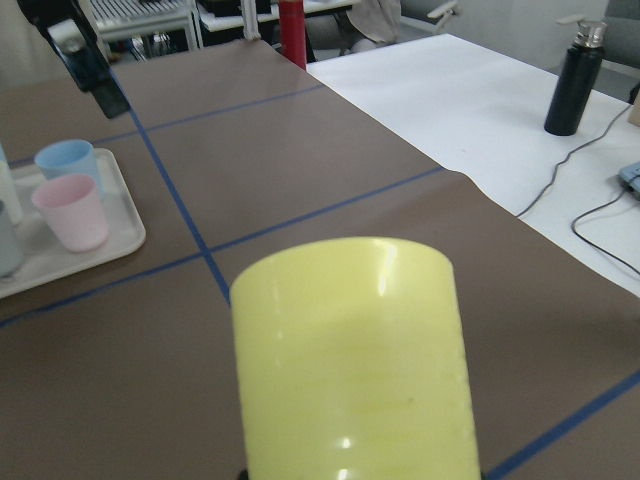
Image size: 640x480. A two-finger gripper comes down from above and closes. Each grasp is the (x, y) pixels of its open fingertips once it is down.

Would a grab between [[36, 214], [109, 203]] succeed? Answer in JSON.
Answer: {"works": true}

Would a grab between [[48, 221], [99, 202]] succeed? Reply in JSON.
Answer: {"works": false, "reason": "too_narrow"}

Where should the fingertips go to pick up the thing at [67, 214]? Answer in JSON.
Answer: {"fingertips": [[35, 221], [107, 195]]}

